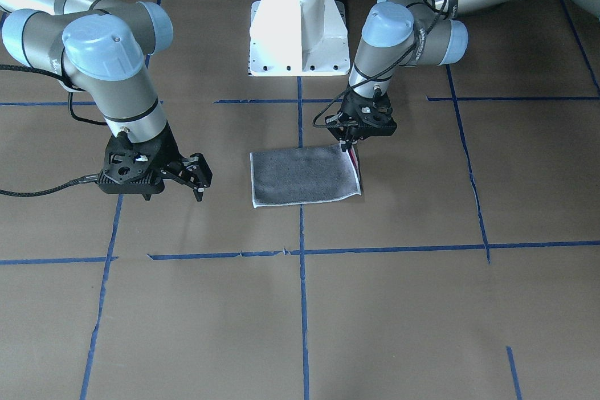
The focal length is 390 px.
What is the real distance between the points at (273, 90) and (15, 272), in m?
0.69
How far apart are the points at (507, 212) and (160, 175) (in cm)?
72.6
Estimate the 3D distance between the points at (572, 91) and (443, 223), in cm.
55.2
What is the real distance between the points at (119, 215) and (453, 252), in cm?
72.6
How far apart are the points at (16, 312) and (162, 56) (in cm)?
67.3
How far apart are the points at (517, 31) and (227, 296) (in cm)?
106.6
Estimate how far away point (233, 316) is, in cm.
77.4
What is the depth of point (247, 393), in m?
0.72
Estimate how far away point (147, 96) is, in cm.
50.7
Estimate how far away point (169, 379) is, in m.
0.73
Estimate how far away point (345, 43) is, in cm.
106.4
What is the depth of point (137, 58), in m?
0.47
